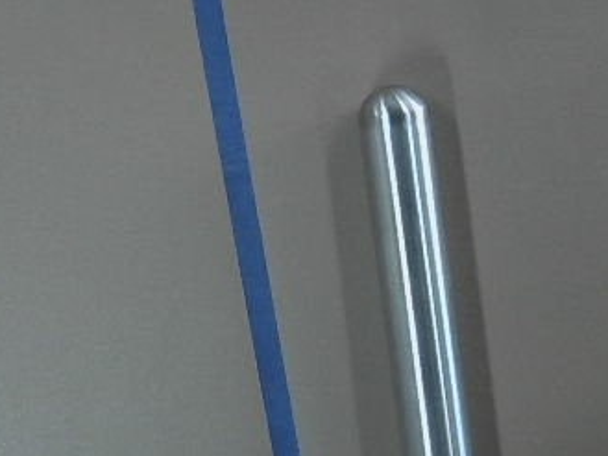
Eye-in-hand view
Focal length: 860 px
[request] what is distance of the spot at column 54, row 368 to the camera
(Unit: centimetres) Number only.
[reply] 31.5
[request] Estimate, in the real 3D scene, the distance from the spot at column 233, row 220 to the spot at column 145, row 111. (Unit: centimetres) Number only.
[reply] 5.0
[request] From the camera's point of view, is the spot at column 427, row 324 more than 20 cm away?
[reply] yes
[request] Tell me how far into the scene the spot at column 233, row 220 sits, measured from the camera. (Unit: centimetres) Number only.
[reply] 30.5
